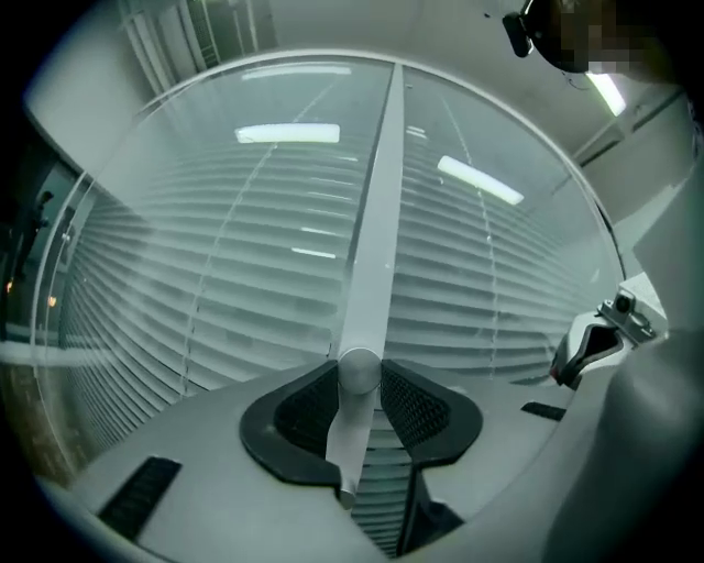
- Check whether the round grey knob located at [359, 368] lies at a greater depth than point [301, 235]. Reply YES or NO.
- NO
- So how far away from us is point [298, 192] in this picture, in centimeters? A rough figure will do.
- The depth is 19cm.
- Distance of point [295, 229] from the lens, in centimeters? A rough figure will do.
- Its depth is about 17cm.
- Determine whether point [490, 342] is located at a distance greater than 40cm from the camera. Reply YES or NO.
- NO
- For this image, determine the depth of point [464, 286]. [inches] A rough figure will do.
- 7in from the camera.
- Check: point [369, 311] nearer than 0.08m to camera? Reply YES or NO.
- NO
